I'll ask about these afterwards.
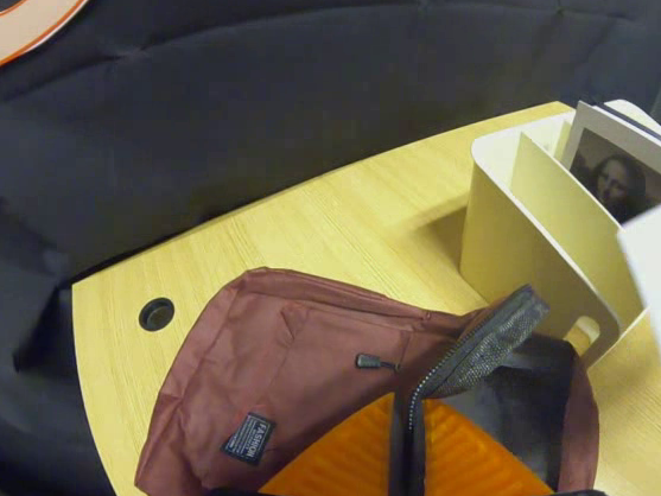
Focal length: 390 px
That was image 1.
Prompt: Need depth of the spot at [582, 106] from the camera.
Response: About 293 mm

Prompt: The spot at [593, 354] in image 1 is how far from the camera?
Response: About 275 mm

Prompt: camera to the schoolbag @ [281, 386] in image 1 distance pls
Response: About 305 mm

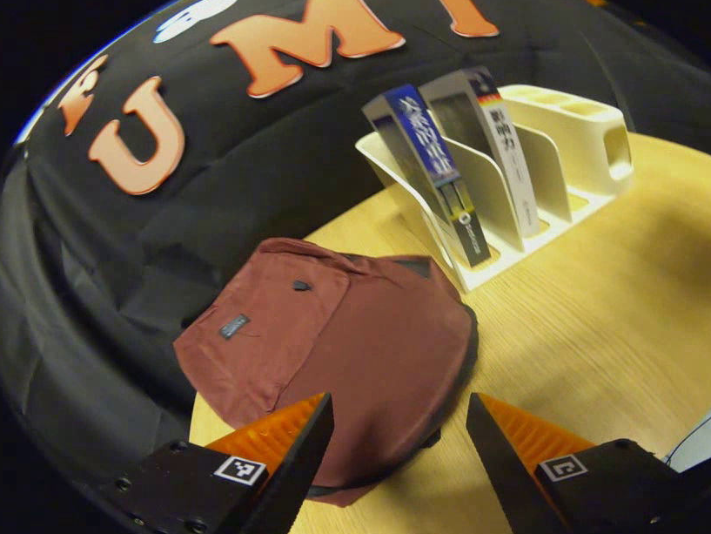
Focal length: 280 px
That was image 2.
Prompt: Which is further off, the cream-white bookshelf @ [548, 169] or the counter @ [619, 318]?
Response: The cream-white bookshelf

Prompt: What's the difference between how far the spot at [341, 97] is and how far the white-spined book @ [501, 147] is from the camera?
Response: About 272 mm

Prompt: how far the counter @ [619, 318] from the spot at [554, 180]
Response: About 191 mm

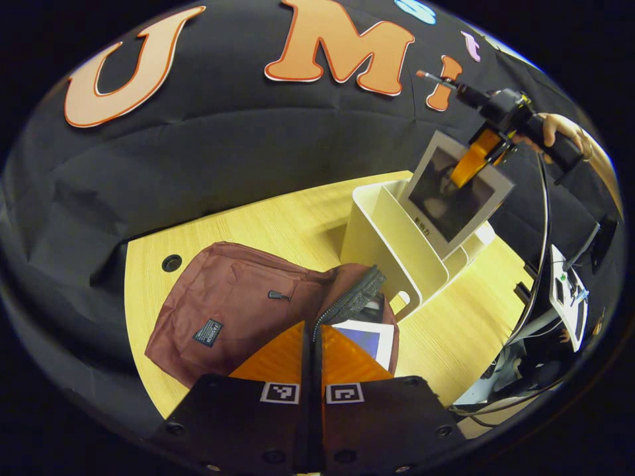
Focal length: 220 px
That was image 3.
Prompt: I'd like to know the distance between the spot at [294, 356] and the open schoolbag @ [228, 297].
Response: About 249 mm

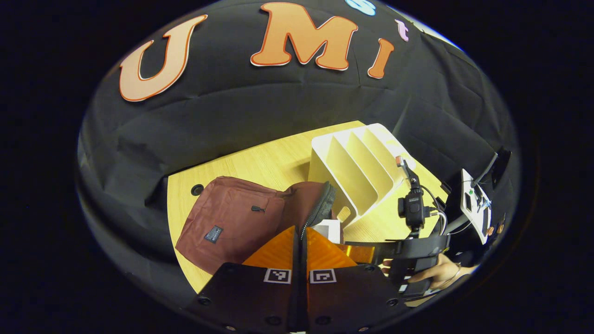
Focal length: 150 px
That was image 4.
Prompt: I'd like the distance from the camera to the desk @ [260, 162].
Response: About 562 mm

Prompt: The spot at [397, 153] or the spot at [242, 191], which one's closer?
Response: The spot at [242, 191]

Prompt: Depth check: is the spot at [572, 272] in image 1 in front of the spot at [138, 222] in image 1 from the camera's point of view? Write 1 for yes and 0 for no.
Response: 1

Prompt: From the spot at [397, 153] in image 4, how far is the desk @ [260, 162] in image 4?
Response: About 524 mm

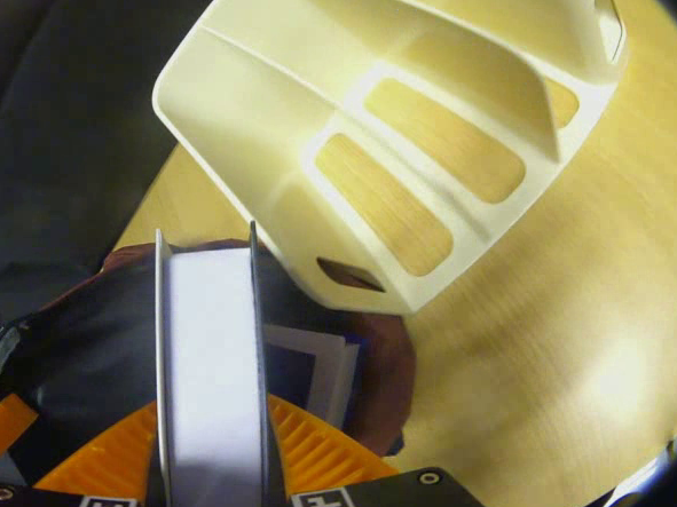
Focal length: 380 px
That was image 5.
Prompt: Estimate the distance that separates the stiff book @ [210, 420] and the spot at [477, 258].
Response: About 236 mm

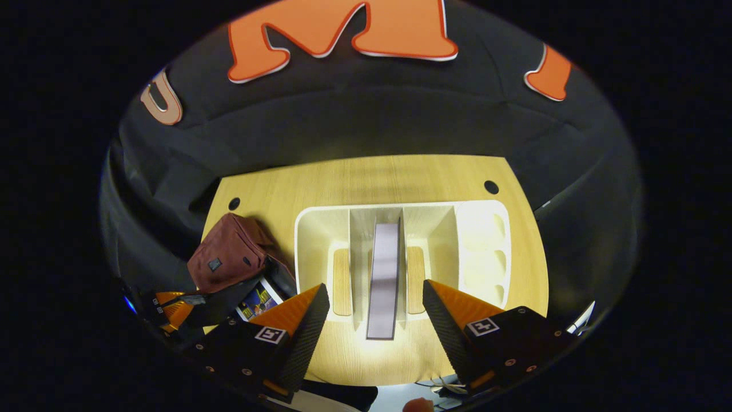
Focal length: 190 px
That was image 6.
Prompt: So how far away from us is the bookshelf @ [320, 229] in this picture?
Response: About 342 mm

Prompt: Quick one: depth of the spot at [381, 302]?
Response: About 173 mm

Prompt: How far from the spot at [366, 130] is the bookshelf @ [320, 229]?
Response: About 267 mm

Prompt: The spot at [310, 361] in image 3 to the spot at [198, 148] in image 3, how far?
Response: About 435 mm

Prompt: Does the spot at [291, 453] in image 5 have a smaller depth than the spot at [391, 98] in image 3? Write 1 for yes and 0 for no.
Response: 1

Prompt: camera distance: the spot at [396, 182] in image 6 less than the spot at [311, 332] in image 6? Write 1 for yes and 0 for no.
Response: 0

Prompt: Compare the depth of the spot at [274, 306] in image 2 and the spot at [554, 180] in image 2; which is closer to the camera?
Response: The spot at [554, 180] in image 2

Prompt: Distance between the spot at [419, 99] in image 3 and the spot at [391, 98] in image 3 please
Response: About 123 mm

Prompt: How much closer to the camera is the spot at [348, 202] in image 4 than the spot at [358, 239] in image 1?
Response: 209 mm

